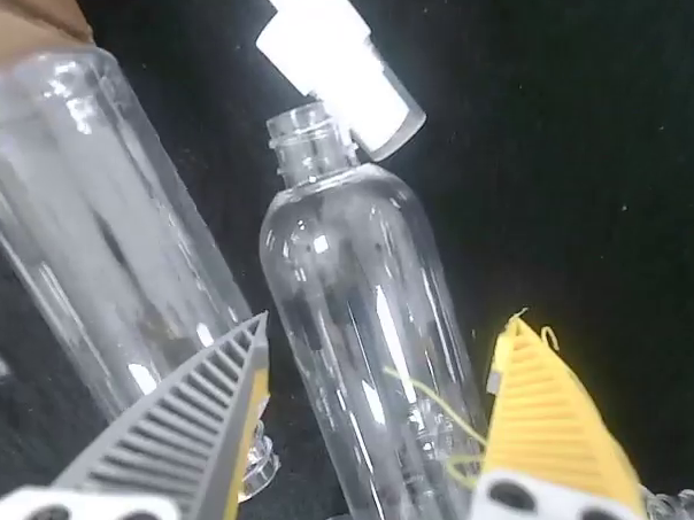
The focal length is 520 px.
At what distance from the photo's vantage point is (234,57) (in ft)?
0.50

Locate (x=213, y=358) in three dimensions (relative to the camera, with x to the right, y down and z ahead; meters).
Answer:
(-0.028, 0.021, 0.111)

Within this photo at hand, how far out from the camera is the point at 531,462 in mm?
86

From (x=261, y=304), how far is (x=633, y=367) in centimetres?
11.7

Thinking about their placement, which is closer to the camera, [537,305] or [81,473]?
[81,473]

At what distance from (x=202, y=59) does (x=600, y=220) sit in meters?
0.13

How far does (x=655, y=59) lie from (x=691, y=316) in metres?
0.08

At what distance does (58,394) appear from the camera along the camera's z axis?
0.17m

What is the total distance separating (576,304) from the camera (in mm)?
163

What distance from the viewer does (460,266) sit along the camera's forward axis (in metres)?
0.16

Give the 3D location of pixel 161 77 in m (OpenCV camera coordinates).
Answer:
(-0.055, -0.054, 0.152)

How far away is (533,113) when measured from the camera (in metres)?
0.15

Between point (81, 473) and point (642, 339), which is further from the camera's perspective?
point (642, 339)

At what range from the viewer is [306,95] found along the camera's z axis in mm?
150

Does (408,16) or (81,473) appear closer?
(81,473)

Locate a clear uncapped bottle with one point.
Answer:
(344,239)

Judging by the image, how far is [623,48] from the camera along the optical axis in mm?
150

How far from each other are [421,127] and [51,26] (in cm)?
9.8
